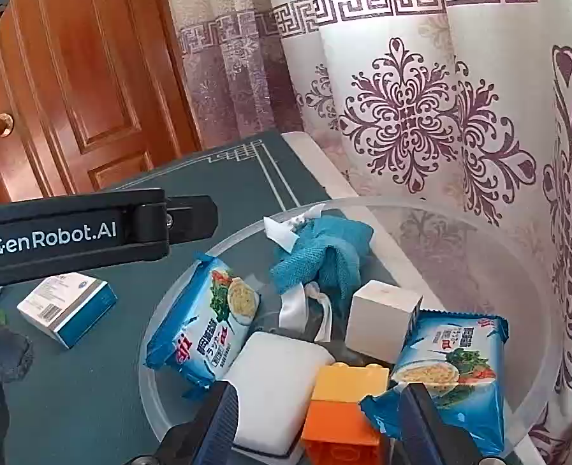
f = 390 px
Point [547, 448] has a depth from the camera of 14.5 centimetres.
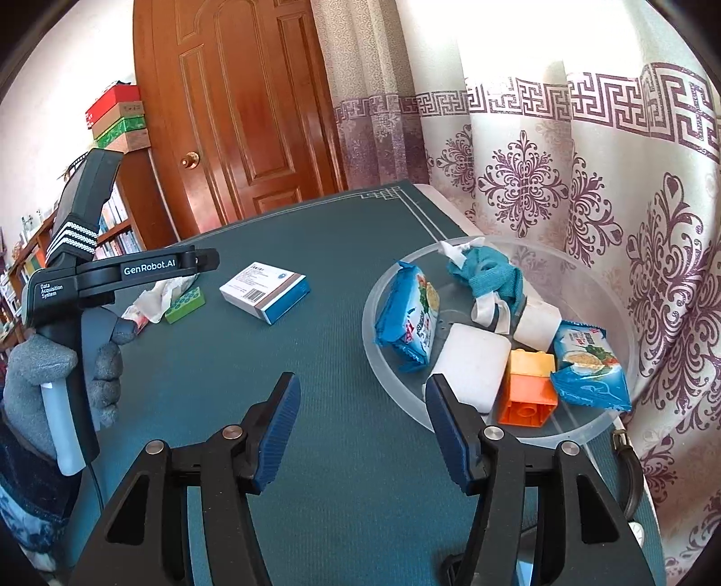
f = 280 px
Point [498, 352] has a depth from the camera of 15.9 centimetres.
